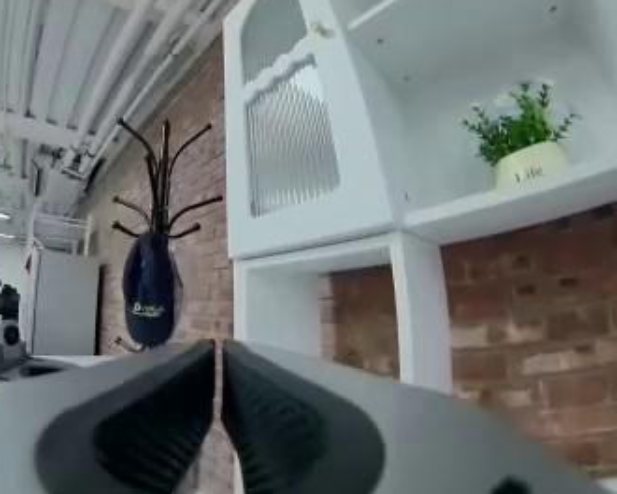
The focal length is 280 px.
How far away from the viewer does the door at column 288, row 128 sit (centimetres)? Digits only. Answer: 44.5
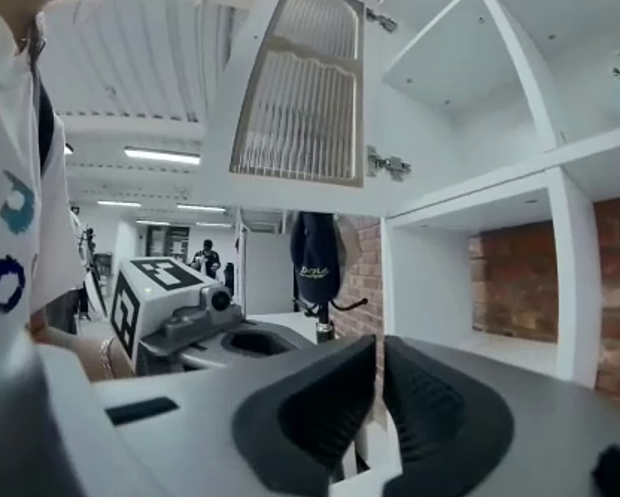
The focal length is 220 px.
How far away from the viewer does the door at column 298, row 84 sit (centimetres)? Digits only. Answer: 35.7
